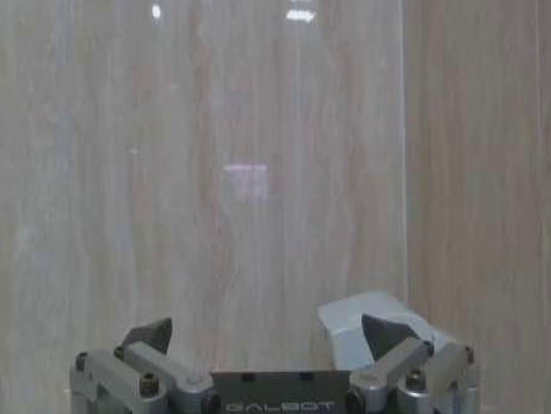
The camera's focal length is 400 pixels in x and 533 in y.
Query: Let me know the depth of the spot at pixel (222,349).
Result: I'd say 51.3 cm.
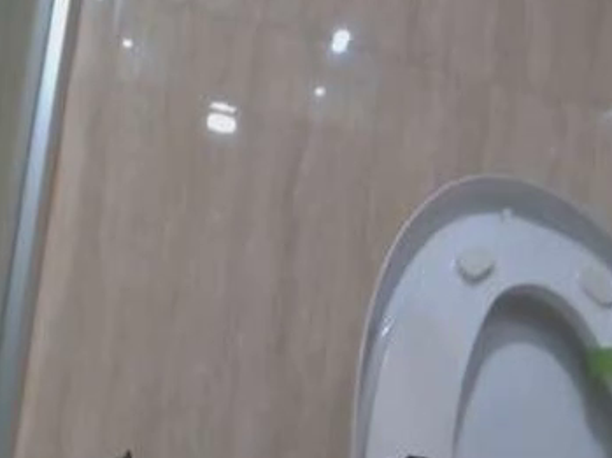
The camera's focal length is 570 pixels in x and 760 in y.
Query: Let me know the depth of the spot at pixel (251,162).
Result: I'd say 83.5 cm.
